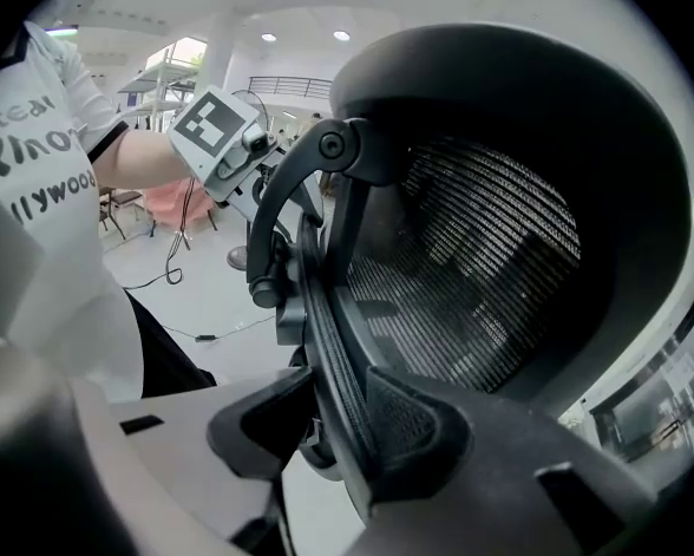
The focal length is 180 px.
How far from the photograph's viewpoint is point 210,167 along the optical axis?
0.139 metres

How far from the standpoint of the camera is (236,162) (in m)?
0.158

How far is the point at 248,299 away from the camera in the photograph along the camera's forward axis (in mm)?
1315

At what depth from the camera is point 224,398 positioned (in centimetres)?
6.1

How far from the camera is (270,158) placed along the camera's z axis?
183mm

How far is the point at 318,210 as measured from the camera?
0.231 m
